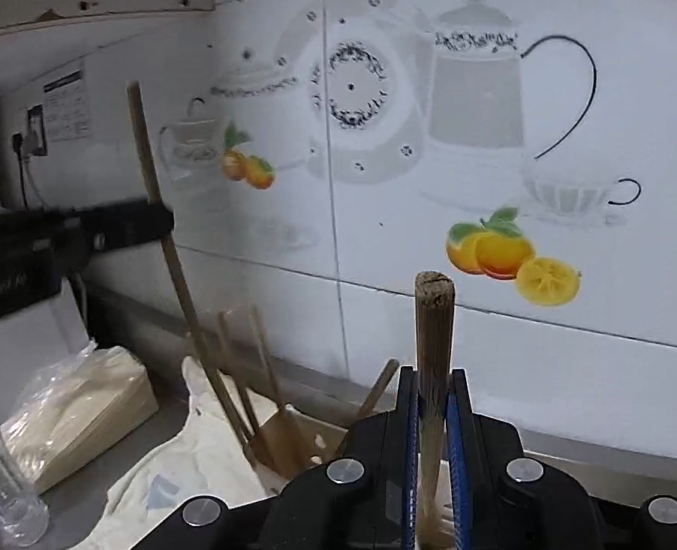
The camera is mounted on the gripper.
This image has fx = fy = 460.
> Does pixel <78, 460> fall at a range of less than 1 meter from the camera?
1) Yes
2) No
1)
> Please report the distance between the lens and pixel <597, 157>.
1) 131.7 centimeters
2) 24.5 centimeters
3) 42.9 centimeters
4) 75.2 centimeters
2)
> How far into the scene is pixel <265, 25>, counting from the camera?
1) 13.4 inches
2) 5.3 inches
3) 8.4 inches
1)
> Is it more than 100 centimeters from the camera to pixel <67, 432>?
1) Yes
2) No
2)
